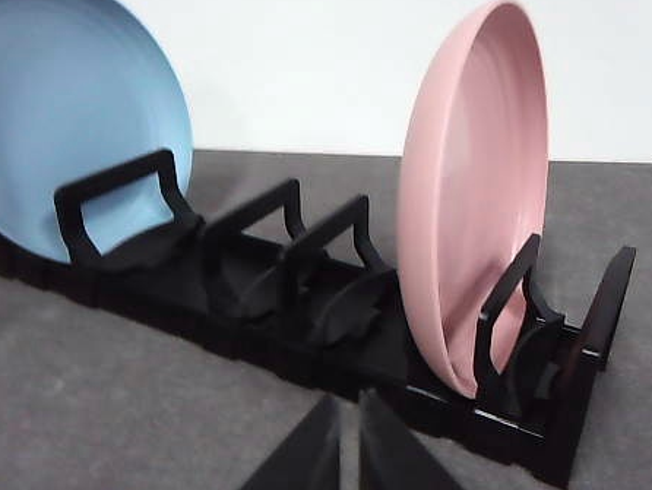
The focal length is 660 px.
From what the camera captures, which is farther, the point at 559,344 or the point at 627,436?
the point at 559,344

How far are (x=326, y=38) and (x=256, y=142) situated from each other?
0.449 feet

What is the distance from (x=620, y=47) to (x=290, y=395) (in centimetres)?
53.2

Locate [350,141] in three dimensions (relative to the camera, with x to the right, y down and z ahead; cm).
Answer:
(2.7, -11.6, 73.7)

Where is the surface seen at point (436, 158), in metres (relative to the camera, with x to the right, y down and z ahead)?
(0.044, -0.034, 0.261)

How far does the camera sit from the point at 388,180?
0.67 m

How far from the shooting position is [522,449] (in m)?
0.32

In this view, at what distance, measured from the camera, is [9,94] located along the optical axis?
443 millimetres

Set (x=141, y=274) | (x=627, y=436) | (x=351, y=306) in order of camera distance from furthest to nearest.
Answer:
(x=141, y=274) > (x=351, y=306) > (x=627, y=436)

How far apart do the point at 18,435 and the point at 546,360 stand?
28.3 cm

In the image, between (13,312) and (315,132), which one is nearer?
(13,312)

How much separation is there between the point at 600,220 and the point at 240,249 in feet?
1.07

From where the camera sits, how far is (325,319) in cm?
38.4

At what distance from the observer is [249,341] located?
15.06 inches

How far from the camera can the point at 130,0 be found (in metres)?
0.69

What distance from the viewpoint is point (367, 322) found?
1.351 feet

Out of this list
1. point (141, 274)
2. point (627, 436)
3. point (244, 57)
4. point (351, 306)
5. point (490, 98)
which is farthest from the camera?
point (244, 57)

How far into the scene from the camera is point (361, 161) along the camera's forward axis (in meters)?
0.72

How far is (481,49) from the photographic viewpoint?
350 millimetres

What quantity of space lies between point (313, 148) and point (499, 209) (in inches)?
14.40

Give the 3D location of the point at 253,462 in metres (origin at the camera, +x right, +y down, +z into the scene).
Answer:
(-0.035, 0.105, 0.320)

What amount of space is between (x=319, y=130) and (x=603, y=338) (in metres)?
0.49

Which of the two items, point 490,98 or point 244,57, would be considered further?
point 244,57
